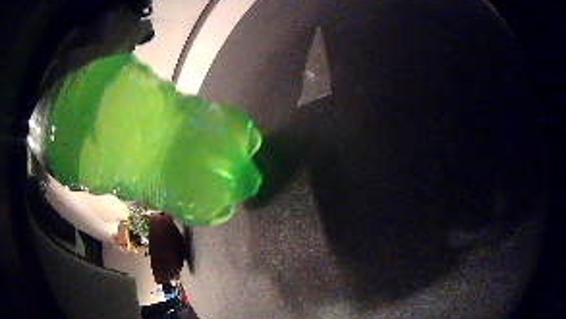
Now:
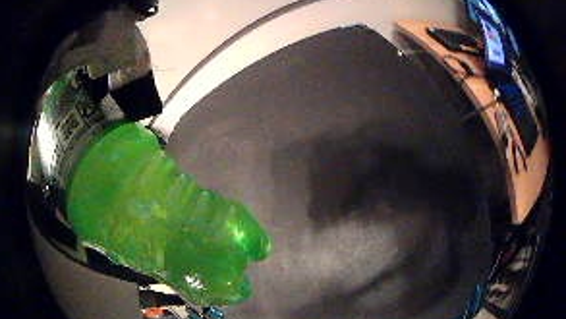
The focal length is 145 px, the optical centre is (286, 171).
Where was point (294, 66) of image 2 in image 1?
[228, 44]
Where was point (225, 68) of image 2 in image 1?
[189, 87]
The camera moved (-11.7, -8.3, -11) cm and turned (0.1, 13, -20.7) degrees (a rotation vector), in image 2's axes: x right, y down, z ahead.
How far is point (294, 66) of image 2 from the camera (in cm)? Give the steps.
In image 1: (228, 44)
Lens distortion: too large to triangulate
Depth by eye: about 39.2 cm
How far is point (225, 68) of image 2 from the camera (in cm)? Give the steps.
In image 1: (189, 87)
Lens distortion: too large to triangulate
Depth by eye: about 57.2 cm
